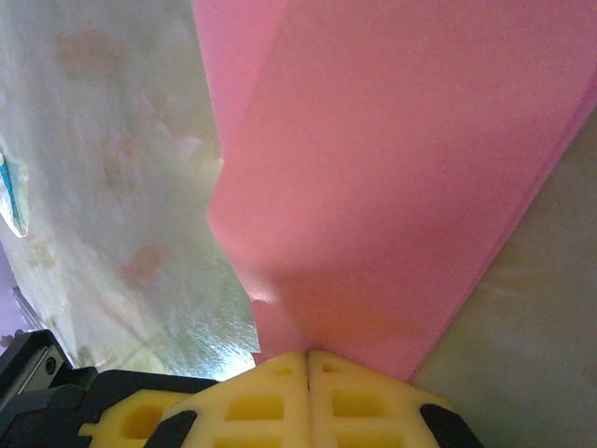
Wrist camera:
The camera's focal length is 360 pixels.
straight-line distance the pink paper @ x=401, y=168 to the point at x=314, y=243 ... 2.7 cm
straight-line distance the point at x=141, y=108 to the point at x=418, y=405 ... 11.0 cm
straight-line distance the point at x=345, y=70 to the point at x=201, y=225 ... 6.7 cm
